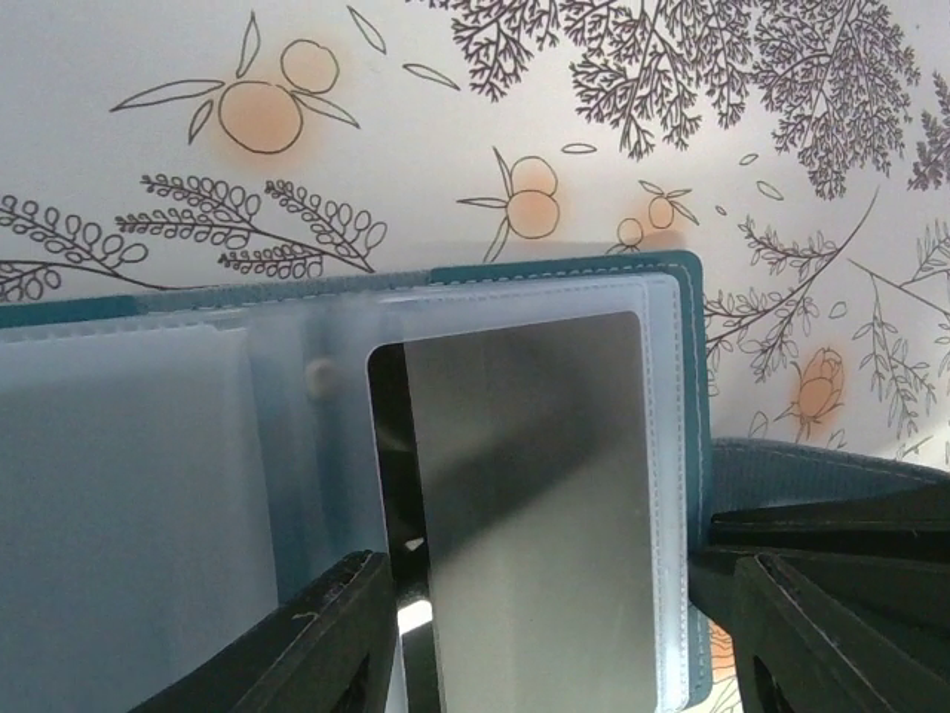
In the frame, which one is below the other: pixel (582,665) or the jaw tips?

pixel (582,665)

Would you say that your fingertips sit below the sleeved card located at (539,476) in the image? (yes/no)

yes

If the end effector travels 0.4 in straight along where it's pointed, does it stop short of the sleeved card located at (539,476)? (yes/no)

yes

